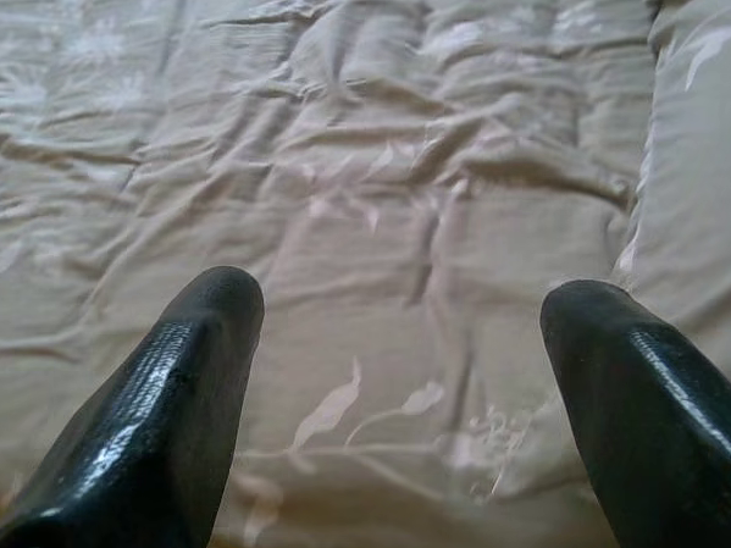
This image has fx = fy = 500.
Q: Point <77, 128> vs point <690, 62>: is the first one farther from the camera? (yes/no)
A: Yes.
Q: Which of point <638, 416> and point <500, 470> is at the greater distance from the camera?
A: Point <500, 470>.
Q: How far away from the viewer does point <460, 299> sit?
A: 37.8 centimetres.
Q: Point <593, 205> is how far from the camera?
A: 40.6 centimetres.
